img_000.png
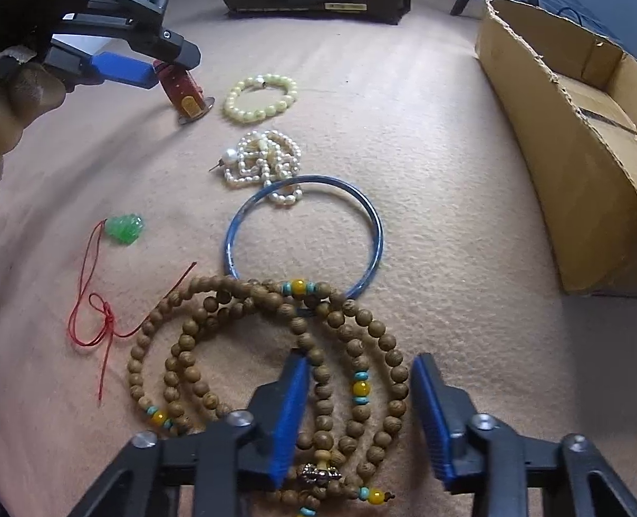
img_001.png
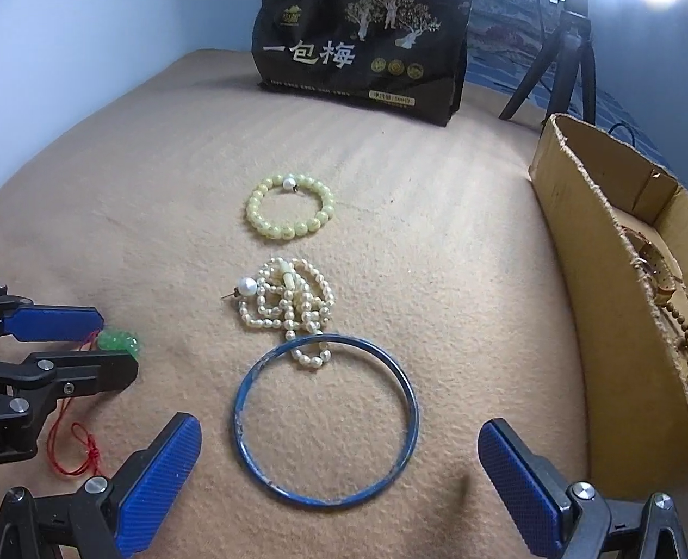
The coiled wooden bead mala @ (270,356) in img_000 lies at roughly 122 millimetres from the camera.
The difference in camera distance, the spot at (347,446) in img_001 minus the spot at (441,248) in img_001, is -67 millimetres.
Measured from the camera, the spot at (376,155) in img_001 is 245 millimetres away.
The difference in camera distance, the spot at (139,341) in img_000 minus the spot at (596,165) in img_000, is 46 millimetres.
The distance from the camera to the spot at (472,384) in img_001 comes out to 129 millimetres.
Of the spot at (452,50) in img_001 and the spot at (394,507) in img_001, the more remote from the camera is the spot at (452,50) in img_001.
